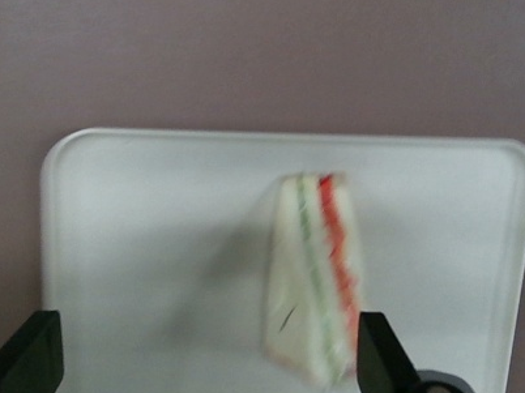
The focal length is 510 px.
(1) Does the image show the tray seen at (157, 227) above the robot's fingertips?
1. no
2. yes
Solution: 2. yes
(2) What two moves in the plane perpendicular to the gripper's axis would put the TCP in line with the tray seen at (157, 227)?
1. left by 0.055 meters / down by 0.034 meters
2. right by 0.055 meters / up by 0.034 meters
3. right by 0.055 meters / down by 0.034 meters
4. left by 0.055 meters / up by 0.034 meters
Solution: 1. left by 0.055 meters / down by 0.034 meters
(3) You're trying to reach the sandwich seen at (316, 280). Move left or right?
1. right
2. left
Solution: 1. right
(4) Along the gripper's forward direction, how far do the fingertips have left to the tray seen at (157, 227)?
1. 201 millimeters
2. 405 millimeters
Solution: 1. 201 millimeters
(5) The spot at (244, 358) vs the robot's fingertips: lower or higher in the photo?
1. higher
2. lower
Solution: 2. lower
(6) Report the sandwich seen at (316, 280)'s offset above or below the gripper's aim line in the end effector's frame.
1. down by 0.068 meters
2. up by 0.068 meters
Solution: 1. down by 0.068 meters
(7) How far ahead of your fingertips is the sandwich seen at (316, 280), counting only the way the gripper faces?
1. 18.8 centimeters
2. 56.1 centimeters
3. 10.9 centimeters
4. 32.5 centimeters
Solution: 1. 18.8 centimeters
